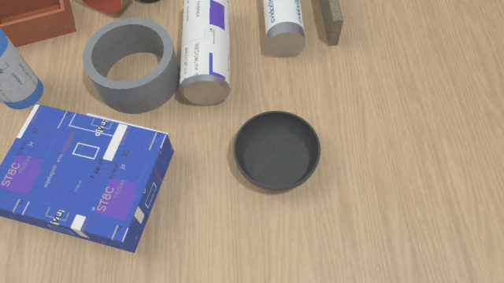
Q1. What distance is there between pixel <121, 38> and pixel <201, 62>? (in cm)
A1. 11.3

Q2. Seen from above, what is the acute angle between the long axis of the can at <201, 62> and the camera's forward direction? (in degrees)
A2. 0

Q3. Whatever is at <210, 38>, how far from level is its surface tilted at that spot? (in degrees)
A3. 18

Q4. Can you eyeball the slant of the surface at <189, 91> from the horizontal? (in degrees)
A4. 90

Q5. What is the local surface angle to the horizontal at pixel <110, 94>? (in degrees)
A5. 90

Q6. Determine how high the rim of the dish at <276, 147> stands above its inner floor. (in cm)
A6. 2.1

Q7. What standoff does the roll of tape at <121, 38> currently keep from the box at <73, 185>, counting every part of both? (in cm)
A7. 3.1

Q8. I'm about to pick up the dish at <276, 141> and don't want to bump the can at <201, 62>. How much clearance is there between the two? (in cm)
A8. 4.0

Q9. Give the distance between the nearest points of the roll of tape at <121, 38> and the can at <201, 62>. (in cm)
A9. 0.5

